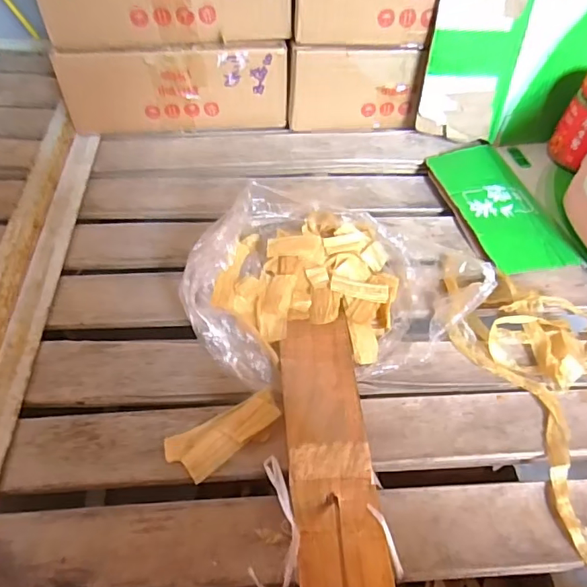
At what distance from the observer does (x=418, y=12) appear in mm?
551

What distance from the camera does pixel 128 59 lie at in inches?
22.91

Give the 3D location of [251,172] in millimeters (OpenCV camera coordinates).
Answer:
(-49, -144, 606)

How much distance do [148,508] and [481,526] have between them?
9.36 inches

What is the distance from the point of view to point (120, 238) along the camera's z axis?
528 mm

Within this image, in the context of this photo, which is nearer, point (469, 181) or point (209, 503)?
point (209, 503)

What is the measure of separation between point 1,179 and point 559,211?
2.100 feet

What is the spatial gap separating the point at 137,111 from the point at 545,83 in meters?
0.49

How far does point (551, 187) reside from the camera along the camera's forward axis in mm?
593

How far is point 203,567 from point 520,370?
303mm

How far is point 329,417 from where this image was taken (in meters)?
0.38

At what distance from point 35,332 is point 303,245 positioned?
0.25 metres

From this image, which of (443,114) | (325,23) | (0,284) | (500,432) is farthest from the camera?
(443,114)

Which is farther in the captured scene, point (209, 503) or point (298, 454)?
point (209, 503)

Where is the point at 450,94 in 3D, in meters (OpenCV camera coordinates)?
(0.186, -0.235, 0.599)

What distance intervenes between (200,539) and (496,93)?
1.845 feet

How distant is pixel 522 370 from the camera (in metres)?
0.44

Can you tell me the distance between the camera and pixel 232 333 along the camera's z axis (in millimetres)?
419

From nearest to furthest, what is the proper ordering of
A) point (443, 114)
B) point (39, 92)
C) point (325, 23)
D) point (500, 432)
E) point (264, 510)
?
point (264, 510) < point (500, 432) < point (325, 23) < point (443, 114) < point (39, 92)

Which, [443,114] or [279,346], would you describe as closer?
[279,346]

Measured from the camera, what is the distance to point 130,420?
1.340 feet

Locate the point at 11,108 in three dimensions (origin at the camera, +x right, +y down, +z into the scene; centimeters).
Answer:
(-37.8, -24.7, 68.8)

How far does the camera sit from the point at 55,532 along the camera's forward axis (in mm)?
359
